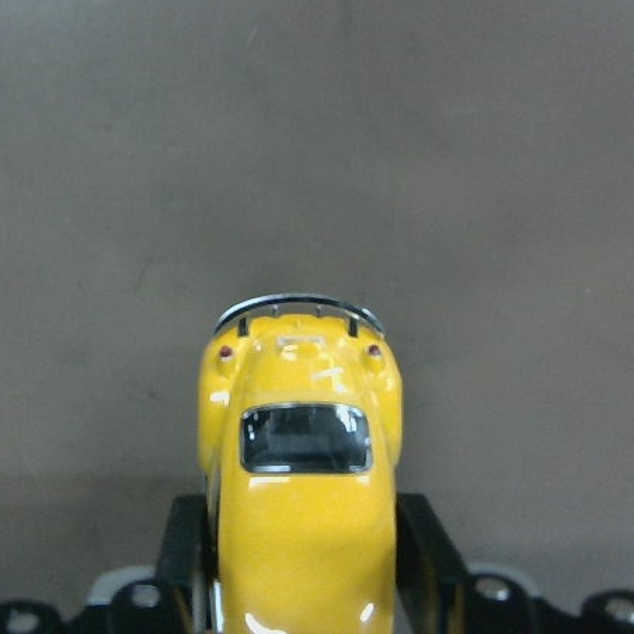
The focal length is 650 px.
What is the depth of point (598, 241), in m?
0.18
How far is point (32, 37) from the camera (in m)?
0.17
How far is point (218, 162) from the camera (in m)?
0.18
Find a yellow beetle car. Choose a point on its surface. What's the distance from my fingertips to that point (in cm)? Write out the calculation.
Where the fingertips would meet: pixel (300, 538), depth ~ 16.0 cm
Yellow beetle car: pixel (299, 382), depth ~ 13.9 cm
Ahead = object depth - fingertip depth = 13.9 - 16.0 = -2.1 cm
Right of the fingertips ~ -0.2 cm
Down from the fingertips ~ -4.1 cm
Straight-line distance = sqrt(ahead**2 + right**2 + down**2) = sqrt((-2.1)**2 + (-0.2)**2 + (-4.1)**2) = 4.6 cm
